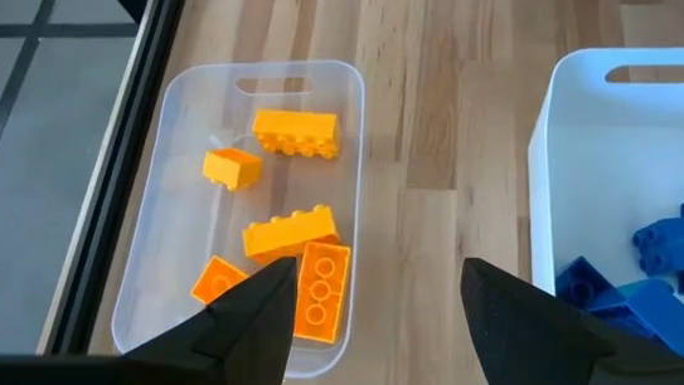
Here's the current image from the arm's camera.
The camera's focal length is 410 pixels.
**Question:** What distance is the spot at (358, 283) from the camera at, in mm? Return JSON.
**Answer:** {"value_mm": 300}

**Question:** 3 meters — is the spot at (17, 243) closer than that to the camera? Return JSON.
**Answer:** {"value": true}

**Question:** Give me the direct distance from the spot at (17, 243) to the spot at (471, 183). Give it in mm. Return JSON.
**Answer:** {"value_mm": 1615}

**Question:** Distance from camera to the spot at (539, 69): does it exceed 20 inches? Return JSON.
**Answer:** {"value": false}

